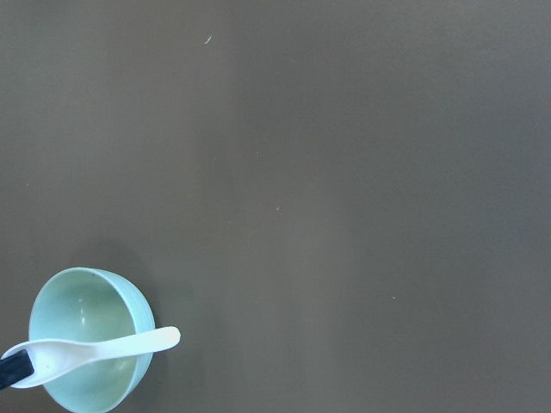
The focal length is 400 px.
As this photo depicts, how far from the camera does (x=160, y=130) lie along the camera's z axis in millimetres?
407

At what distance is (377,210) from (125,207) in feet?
0.85

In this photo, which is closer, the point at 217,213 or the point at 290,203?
the point at 290,203

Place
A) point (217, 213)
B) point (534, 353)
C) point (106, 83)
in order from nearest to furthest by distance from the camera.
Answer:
point (534, 353)
point (217, 213)
point (106, 83)

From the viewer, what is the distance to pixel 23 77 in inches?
18.88

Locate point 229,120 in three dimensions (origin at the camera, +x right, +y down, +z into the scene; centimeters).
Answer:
(-4.5, -8.1, 37.9)

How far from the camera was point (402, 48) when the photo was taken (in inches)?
12.79

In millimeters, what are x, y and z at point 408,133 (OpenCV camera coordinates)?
(107, -58, 322)

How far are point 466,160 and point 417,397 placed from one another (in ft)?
0.62

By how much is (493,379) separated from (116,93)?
0.44 m

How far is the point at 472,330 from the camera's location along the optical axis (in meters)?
0.30

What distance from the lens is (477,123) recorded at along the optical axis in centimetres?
30.4

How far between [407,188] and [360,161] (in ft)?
0.15

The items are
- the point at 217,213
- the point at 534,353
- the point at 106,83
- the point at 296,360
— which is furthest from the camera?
the point at 106,83

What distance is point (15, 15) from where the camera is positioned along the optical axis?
0.49 meters

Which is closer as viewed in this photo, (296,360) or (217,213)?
(296,360)

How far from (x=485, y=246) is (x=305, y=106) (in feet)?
0.61

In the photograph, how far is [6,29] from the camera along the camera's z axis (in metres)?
0.49

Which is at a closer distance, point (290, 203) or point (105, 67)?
point (290, 203)

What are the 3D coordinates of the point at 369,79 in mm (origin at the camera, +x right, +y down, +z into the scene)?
(78, -105, 334)

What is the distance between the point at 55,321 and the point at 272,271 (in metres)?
0.23

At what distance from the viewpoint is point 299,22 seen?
1.171ft

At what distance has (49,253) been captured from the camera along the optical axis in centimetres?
45.8
